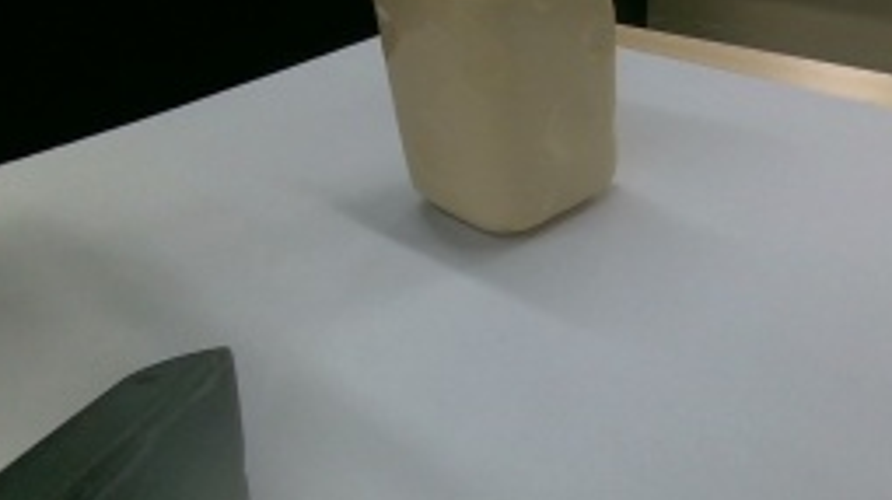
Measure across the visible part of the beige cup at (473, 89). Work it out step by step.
True span ≈ 9.6 cm
Edge pixels: (397, 104), (613, 62)
Span in pixels = √((613 - 397)² + (104 - 62)²) = 220 px
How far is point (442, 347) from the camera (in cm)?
28.8
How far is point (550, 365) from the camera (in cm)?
27.4
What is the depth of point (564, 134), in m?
0.326
